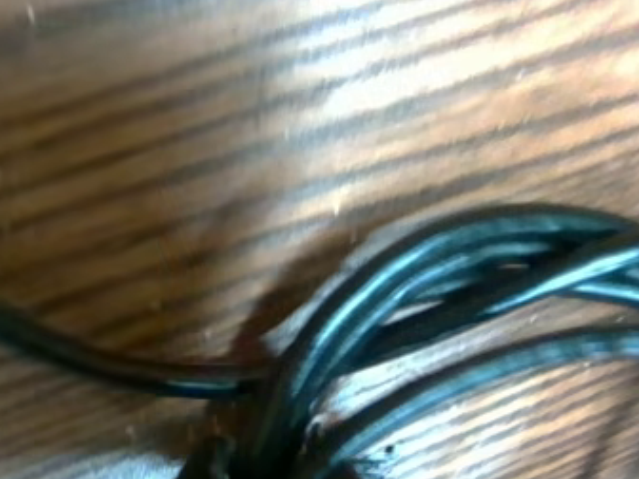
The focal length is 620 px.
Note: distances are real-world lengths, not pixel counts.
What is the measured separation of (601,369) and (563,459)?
0.064 ft

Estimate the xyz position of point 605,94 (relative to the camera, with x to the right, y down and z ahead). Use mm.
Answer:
(45, -23, 101)

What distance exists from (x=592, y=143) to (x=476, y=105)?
0.023m

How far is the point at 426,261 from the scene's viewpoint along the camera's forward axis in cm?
9.7

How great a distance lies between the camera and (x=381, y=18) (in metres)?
0.087

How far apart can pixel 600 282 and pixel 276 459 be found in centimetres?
5.9

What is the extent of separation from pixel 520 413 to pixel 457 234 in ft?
0.134

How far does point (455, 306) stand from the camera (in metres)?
0.100

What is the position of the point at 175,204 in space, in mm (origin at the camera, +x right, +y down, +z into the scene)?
(-20, -5, 86)

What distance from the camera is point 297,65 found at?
3.38 inches

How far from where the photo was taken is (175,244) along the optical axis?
0.088 meters

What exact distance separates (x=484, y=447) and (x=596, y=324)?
0.099 feet

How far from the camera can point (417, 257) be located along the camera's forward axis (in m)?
0.096

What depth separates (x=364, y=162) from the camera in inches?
3.65

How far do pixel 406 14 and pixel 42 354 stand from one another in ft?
0.233

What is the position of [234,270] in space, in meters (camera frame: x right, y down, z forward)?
(-0.013, 0.005, 0.092)

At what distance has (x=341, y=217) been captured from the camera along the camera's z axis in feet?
0.309

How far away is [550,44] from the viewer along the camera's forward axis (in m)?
0.096

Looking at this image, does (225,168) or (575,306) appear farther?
(575,306)

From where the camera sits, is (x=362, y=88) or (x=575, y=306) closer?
(x=362, y=88)
